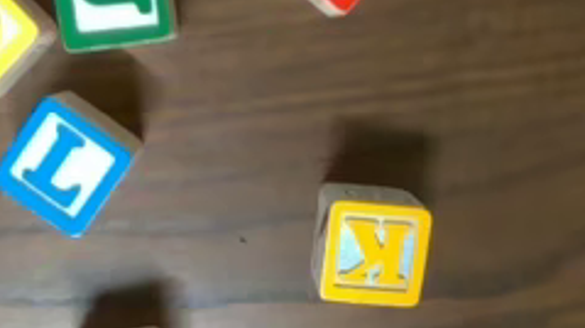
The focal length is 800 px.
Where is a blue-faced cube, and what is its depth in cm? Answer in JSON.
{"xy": [62, 170], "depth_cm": 22.6}
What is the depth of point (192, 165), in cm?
25.7
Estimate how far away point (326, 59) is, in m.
0.251
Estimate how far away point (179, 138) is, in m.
0.255
